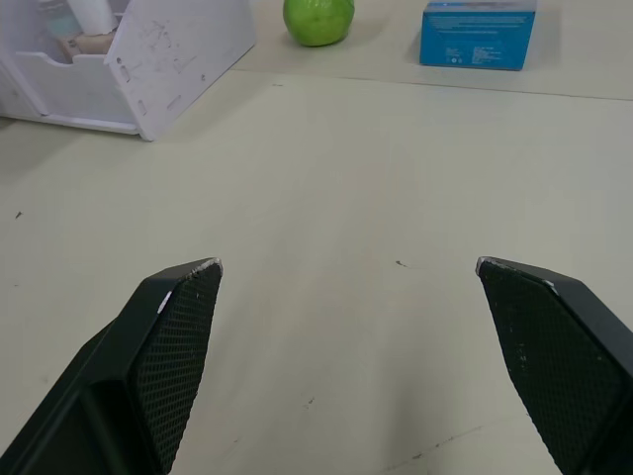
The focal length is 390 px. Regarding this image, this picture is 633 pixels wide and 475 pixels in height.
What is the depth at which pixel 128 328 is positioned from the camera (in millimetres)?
65

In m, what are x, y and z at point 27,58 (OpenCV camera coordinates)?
(-0.229, -0.137, 0.303)

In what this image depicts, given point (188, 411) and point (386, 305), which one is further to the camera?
point (386, 305)

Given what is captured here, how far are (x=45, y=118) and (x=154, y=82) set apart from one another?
4.76 inches

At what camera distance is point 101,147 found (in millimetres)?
325

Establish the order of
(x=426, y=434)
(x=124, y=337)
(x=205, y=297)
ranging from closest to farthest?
1. (x=124, y=337)
2. (x=205, y=297)
3. (x=426, y=434)

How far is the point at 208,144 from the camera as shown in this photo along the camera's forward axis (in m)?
0.306

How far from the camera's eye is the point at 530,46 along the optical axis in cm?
34.0

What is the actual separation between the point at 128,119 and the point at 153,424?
0.965ft

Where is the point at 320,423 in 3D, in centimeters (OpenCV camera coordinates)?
(0.1, 7.5, 15.4)

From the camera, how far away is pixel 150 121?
309mm

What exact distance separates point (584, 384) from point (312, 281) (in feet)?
0.474

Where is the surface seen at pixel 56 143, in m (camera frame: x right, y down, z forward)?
(-0.231, -0.079, 0.342)

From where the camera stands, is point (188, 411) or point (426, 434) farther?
point (426, 434)

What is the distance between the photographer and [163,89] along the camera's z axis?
313mm

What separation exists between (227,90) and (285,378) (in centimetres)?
28.6

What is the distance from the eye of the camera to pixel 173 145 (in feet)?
1.024

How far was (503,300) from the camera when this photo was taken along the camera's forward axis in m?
0.091

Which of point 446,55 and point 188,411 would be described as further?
point 446,55

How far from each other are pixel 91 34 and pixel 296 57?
0.606 feet

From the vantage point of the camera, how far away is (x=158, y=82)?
307 millimetres

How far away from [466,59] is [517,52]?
0.038m

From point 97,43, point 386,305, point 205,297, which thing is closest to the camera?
point 205,297
